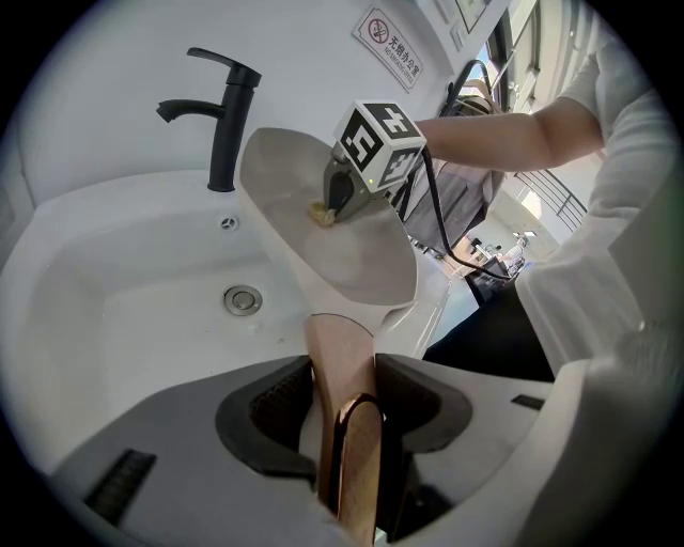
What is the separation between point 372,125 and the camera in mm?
119

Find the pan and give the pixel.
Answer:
[347,262]

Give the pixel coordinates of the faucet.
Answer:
[219, 113]

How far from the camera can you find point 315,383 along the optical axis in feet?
0.28

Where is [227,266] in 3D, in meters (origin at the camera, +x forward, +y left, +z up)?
(0.234, 0.194, 0.013)

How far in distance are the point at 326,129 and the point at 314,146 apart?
13.3 centimetres

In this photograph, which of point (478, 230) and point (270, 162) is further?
point (478, 230)

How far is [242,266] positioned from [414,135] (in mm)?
307

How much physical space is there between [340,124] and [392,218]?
193 mm

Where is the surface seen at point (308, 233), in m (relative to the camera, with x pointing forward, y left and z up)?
(0.265, 0.059, 0.069)

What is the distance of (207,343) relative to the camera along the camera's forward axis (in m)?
0.16

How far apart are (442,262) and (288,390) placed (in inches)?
143.68

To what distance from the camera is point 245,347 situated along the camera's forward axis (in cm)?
18.3

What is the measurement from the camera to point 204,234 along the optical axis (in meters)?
0.19

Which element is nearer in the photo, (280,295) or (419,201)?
(280,295)

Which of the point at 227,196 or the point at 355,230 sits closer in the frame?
the point at 227,196

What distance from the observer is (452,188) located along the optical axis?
0.60 m

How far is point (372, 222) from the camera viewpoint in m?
0.31

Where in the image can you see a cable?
[441, 228]

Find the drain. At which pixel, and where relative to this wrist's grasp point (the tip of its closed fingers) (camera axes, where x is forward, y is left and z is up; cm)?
(244, 300), offset (11.4, 16.1, 1.2)

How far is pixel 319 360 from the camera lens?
8.9 cm
